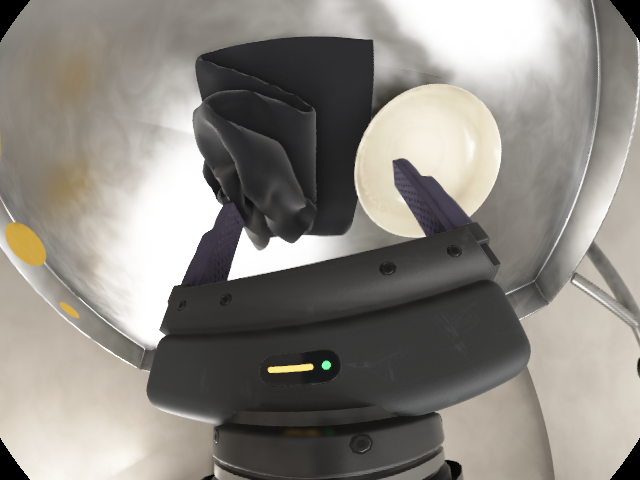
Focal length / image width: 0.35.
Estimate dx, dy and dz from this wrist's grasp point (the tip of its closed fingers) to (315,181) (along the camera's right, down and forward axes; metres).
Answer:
(0.000, -0.024, 0.066)

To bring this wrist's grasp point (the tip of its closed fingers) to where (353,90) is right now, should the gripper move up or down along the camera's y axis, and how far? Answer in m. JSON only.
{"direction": "up", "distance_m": 0.099}

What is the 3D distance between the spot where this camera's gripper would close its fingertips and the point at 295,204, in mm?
54

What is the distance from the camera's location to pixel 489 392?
1306mm

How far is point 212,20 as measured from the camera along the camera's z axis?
112 mm

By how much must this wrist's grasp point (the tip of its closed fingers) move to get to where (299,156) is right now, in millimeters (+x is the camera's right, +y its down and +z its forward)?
(-13, -39, 36)

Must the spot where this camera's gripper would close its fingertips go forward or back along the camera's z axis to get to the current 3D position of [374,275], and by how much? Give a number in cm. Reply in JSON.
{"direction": "back", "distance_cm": 9.0}

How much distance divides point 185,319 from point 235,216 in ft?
0.317

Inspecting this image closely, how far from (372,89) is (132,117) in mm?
243

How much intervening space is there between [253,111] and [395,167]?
4.66 inches

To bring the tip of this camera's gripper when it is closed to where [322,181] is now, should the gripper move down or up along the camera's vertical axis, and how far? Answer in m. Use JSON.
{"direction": "up", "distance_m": 0.028}

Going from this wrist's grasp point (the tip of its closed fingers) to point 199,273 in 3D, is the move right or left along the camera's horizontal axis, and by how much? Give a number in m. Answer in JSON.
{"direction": "left", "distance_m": 0.055}

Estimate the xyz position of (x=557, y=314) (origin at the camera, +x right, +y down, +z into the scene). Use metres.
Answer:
(1.664, 0.522, 0.894)

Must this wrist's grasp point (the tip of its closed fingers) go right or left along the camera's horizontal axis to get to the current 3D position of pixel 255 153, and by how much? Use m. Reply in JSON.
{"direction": "left", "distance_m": 0.041}

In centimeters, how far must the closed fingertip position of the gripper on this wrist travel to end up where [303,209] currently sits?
6.8

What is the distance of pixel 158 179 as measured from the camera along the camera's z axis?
8.19 inches

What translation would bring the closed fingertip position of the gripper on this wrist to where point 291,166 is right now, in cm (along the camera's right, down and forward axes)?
(-2.0, -3.2, 4.0)

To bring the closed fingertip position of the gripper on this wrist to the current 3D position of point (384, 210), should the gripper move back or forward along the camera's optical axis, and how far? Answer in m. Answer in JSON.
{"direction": "forward", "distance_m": 0.070}

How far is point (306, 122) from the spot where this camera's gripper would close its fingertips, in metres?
0.063

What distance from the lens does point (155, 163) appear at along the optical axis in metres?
0.195
